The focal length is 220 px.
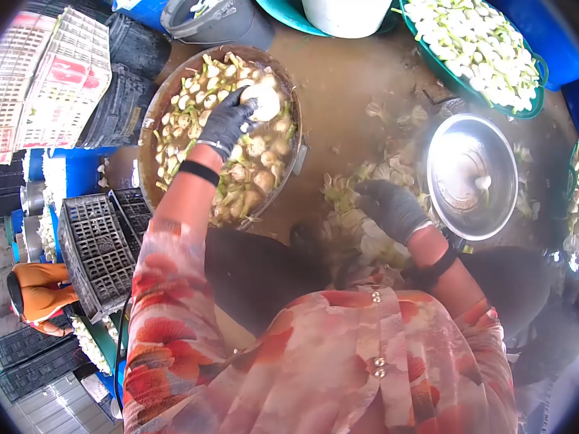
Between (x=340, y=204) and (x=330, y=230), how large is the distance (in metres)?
0.115

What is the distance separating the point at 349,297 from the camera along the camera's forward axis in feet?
0.868

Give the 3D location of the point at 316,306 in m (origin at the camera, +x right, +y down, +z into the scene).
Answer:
(0.034, 0.109, 0.255)

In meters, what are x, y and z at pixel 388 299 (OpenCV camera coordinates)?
(0.123, 0.102, 0.243)

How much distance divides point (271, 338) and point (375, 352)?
0.115 metres

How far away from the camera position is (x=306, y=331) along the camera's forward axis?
21.3 centimetres

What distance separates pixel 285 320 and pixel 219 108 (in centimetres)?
34.4

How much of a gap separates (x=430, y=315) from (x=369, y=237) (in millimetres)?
326

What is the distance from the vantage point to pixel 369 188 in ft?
1.183

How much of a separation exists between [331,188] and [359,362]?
546mm

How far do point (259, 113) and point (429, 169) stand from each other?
44.1 centimetres

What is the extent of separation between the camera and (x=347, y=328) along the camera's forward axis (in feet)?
0.686

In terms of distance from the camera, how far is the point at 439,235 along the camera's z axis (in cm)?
29.1

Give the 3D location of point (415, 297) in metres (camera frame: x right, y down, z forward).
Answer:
(0.160, 0.101, 0.235)

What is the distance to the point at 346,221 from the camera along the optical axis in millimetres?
611

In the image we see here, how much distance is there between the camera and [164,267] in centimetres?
25.0

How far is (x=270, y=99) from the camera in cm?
36.6

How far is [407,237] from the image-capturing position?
0.305m

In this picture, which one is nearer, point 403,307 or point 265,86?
point 403,307
